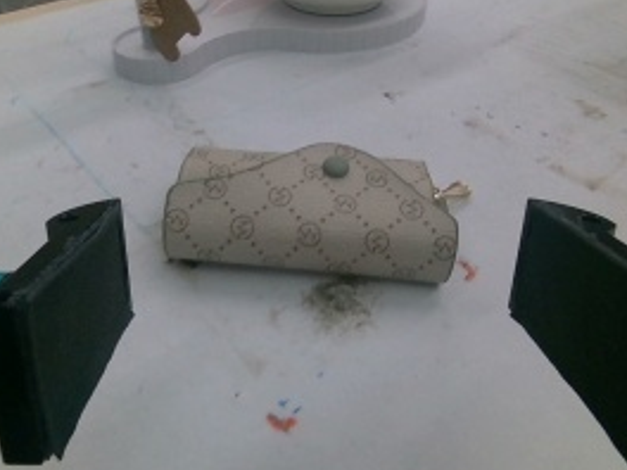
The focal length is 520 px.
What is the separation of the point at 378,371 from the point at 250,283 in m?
0.059

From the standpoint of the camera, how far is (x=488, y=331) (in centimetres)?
19.3

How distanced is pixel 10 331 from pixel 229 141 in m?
0.215

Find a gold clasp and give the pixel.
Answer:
[454, 191]

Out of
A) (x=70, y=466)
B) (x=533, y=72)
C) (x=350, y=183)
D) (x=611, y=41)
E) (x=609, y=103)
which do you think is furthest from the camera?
(x=611, y=41)

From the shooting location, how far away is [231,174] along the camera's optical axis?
0.196 metres

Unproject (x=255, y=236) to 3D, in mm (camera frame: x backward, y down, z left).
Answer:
(-189, 0, 22)

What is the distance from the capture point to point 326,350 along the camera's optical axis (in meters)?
0.182

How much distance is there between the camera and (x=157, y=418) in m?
0.160

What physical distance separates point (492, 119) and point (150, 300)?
21.5 cm

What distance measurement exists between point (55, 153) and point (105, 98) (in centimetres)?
5.7

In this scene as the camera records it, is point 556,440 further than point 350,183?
No

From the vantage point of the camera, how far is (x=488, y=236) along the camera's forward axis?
0.229 meters

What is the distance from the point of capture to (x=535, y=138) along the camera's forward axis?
0.939 feet

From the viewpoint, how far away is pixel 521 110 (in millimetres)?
308

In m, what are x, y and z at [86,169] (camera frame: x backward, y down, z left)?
(-0.246, -0.032, 0.112)

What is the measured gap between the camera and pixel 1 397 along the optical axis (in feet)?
0.219
